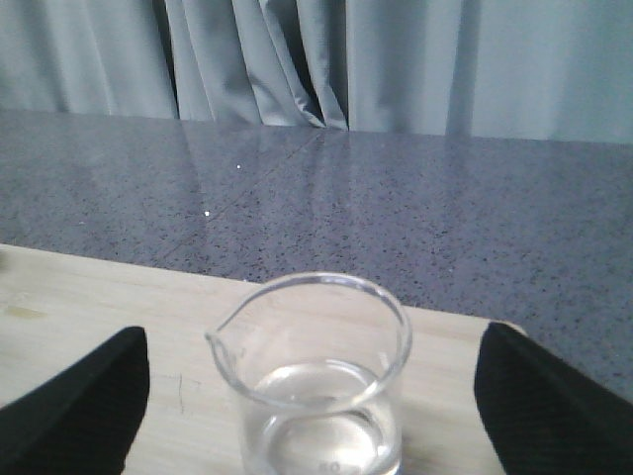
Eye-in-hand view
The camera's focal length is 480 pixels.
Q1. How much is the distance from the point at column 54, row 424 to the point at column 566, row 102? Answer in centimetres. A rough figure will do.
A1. Approximately 49 centimetres

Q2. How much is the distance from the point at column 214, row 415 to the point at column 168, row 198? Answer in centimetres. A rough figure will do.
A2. Approximately 26 centimetres

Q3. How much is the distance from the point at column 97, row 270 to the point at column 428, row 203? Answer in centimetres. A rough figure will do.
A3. Approximately 23 centimetres

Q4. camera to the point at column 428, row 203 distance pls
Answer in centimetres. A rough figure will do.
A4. Approximately 36 centimetres

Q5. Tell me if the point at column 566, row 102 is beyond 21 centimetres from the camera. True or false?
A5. True

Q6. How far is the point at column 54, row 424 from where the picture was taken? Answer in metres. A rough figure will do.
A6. Approximately 0.07 metres

